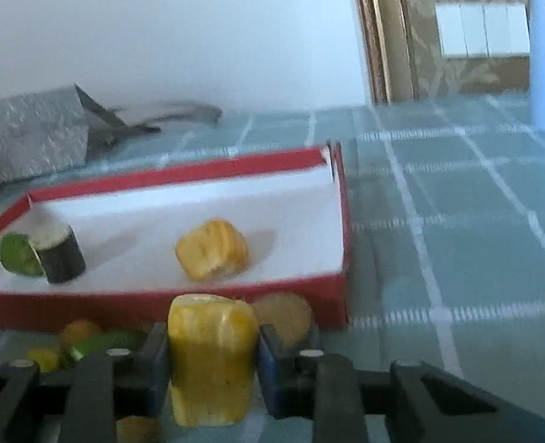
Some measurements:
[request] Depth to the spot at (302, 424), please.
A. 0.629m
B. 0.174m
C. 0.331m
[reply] B. 0.174m
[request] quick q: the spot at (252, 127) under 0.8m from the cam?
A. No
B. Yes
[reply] B. Yes
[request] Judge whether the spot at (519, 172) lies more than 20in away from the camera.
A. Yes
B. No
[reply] B. No
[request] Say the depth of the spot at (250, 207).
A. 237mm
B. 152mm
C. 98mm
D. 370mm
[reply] D. 370mm
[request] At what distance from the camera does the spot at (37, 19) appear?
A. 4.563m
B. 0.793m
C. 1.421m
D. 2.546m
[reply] B. 0.793m
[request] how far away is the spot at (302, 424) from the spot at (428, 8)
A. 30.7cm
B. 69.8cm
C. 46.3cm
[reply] B. 69.8cm
